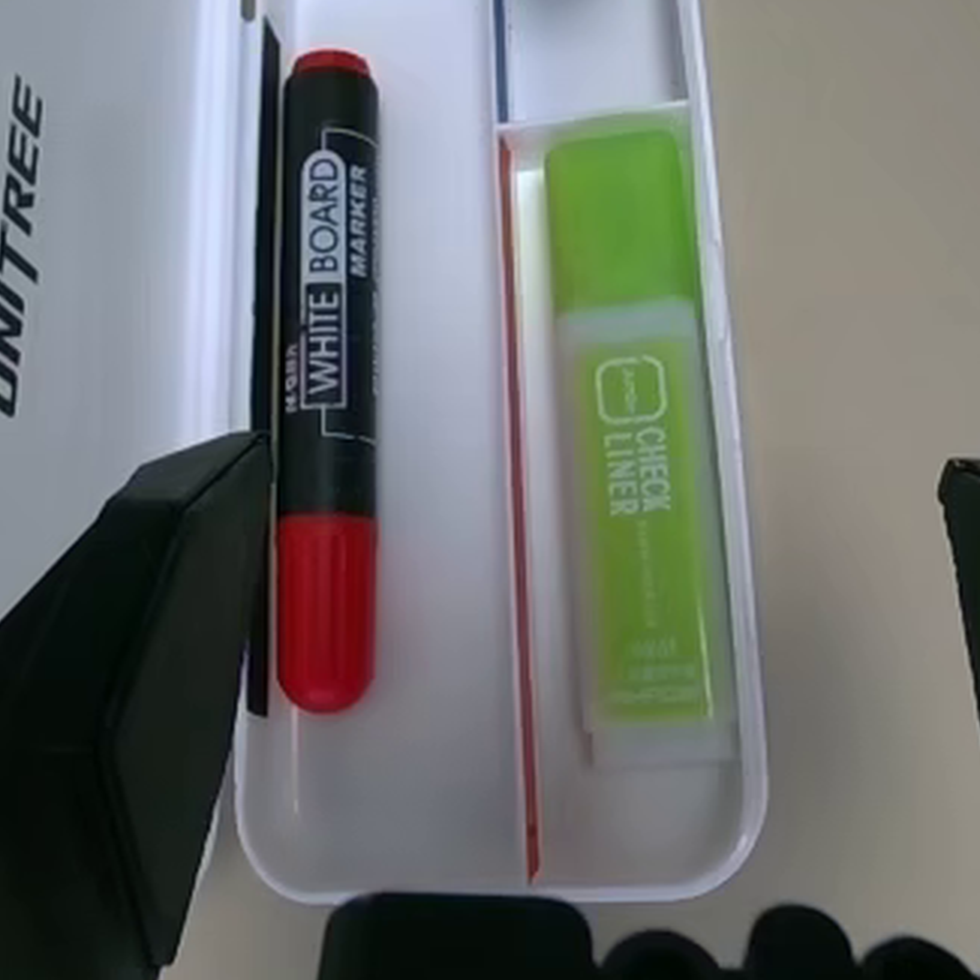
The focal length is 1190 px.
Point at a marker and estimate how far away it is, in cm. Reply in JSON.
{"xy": [329, 205], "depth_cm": 21.7}
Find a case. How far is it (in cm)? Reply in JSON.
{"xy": [7, 260], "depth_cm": 17.4}
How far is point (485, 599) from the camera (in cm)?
20.8
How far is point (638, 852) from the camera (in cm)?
19.3
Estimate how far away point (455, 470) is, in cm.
21.6
